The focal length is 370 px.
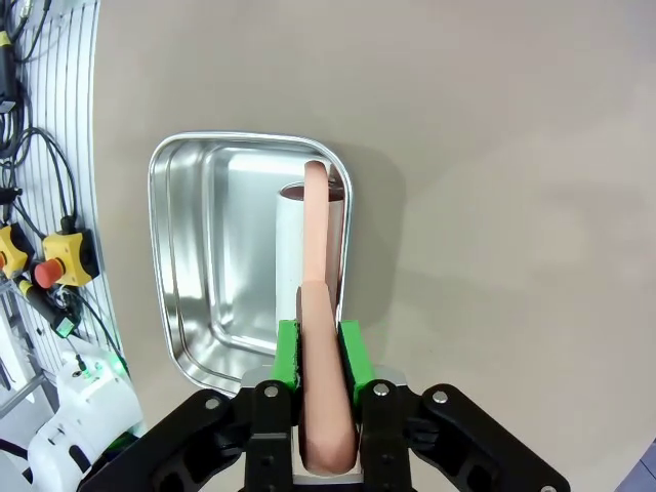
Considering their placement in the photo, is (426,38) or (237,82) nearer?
(426,38)

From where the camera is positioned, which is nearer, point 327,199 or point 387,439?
point 387,439

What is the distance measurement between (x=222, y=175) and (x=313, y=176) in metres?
0.111

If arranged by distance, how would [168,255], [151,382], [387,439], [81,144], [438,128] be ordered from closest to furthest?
1. [387,439]
2. [438,128]
3. [168,255]
4. [151,382]
5. [81,144]

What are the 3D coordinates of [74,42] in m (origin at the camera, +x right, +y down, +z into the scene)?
(-0.387, -0.318, 0.402)

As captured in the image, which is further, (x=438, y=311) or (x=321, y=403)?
(x=438, y=311)

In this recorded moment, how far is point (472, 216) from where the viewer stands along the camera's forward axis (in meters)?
0.229

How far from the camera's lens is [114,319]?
1.837 ft

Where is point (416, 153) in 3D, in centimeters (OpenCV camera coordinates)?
(5.5, -6.2, 22.5)

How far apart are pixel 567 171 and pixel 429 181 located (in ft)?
0.308

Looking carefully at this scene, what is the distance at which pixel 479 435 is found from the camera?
3.34 inches

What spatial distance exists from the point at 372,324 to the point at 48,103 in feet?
1.972

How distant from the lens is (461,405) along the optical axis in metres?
0.097

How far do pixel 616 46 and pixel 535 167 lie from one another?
11.0 cm

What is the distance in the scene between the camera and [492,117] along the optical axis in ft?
0.673

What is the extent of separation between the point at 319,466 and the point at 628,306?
0.264m

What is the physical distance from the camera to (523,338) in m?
0.248

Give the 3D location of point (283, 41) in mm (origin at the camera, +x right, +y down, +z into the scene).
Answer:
(-30, -139, 218)

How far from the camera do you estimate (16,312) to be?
668 millimetres

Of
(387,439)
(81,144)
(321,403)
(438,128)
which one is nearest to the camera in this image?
(387,439)

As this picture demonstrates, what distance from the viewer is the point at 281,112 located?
0.773ft

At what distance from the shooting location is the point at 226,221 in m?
0.272

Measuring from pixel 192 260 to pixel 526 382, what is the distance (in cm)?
28.0
